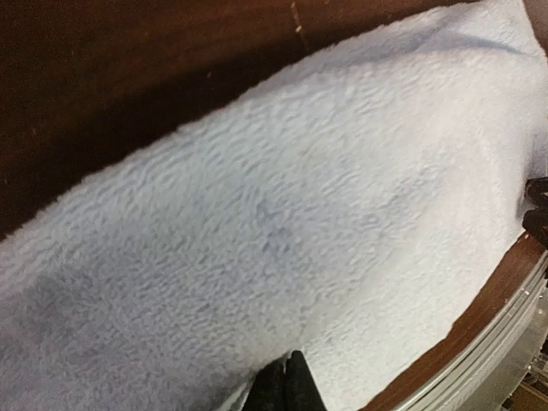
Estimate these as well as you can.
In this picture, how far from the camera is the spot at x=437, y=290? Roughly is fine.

13 cm or so.

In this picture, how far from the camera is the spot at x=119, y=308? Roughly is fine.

7 cm or so.

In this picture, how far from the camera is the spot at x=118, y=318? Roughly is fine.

7 cm or so.

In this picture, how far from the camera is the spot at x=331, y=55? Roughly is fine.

8 cm or so.

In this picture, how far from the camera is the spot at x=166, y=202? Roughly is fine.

7 cm or so.

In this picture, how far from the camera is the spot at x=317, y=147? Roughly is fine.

9 cm or so.

